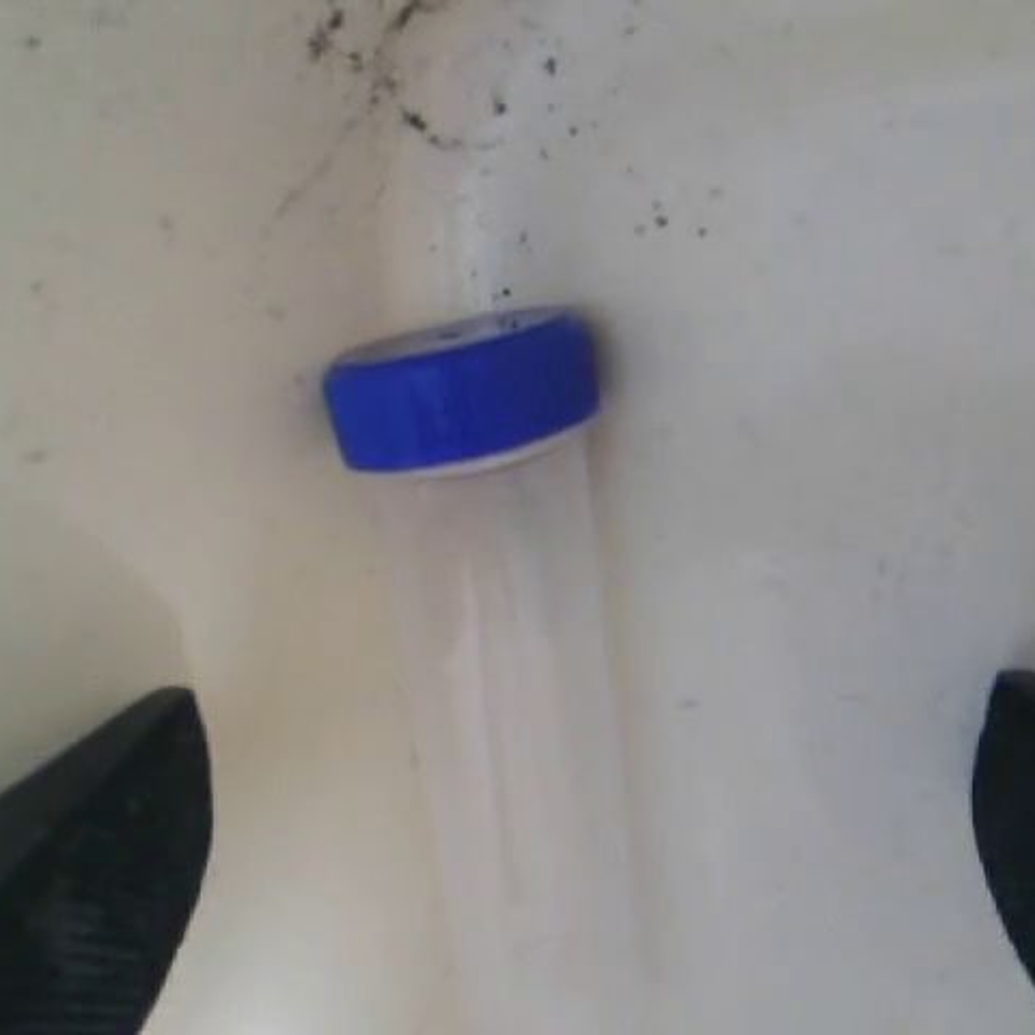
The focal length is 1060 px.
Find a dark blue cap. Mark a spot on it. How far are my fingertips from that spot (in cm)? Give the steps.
Where the fingertips would meet: pixel (591, 755), depth ≈ 12.0 cm
Dark blue cap: pixel (473, 389), depth ≈ 10.5 cm
Ahead = object depth - fingertip depth = 10.5 - 12.0 = -1.5 cm
Right of the fingertips ≈ -1.2 cm
Down from the fingertips ≈ -4.0 cm
Distance = √(ahead² + right² + down²) = √((-1.5)² + (-1.2)² + (-4.0)²) = 4.4 cm
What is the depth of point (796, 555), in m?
0.125
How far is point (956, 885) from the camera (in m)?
0.128
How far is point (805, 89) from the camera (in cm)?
11.0
